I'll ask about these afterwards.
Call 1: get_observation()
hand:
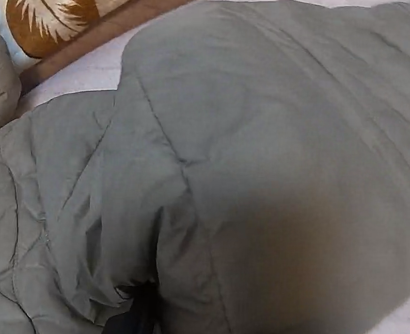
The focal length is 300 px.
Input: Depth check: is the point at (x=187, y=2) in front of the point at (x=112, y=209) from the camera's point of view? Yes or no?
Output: no
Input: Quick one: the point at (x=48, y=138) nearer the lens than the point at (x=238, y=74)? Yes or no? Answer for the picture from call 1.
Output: no
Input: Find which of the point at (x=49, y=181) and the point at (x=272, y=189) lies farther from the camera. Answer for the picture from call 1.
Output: the point at (x=49, y=181)
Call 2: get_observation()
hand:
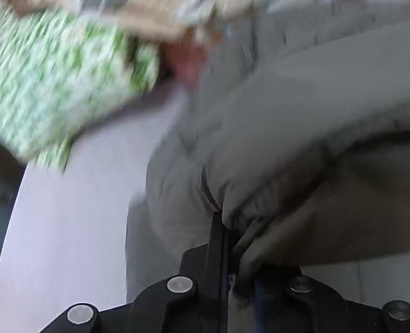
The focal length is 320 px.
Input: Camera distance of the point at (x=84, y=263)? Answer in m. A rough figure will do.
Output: 0.48 m
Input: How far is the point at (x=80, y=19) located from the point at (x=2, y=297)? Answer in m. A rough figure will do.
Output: 0.60 m
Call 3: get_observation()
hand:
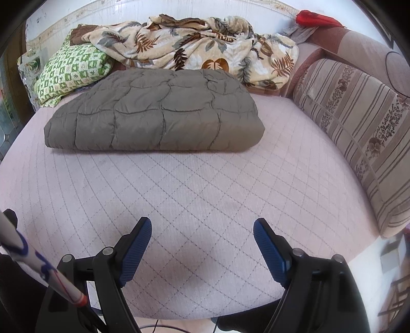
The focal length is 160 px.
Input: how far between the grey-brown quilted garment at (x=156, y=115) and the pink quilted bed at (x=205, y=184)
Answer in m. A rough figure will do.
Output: 0.15 m
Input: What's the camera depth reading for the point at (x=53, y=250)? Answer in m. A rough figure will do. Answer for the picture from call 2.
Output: 0.54 m
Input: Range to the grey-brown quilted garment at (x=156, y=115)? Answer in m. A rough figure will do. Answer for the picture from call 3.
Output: 0.26 m
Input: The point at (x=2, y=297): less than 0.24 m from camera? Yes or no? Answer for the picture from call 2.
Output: no
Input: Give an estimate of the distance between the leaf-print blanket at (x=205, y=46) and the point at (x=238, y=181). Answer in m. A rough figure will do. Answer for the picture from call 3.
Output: 0.58 m
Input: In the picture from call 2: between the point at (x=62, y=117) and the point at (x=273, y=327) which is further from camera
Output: the point at (x=62, y=117)
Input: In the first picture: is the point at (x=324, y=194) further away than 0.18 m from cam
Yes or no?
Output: no
